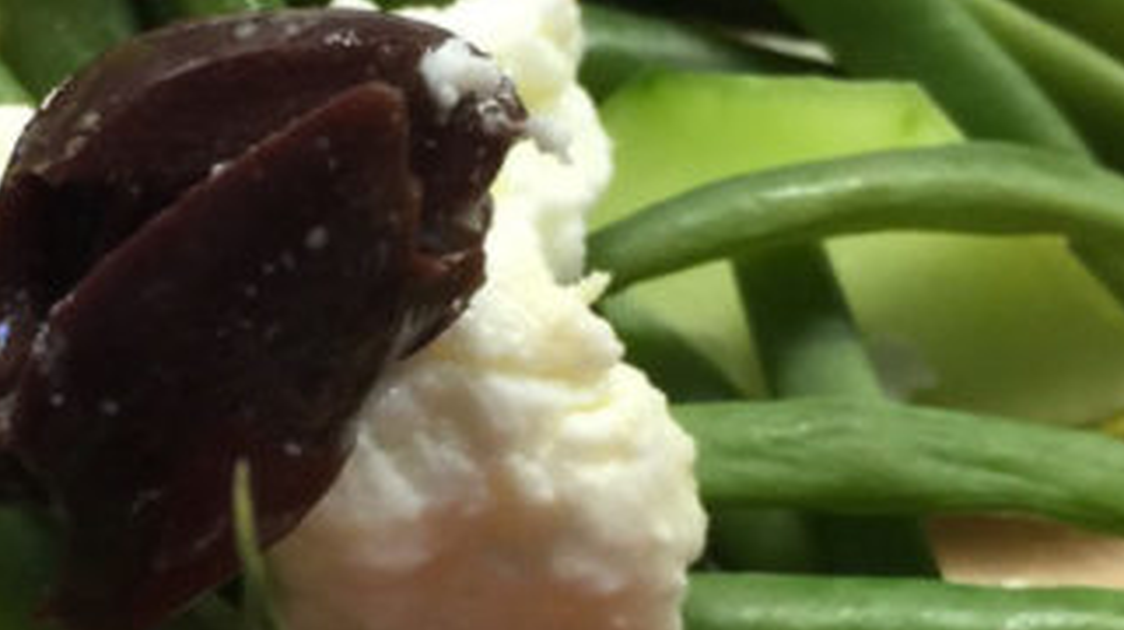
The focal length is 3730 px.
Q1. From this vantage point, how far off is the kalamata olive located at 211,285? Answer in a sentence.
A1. The kalamata olive located at 211,285 sits about 0.124 meters away.

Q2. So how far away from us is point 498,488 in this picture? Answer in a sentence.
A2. It's roughly 0.134 meters from the lens.

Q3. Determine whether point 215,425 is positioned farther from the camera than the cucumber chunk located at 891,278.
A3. no

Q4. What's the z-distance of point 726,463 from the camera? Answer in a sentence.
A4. I'd estimate 0.143 meters.

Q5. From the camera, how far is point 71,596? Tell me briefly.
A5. Approximately 0.128 meters.

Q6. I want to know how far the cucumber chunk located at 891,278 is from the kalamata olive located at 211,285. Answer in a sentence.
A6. They're about 0.046 meters apart.

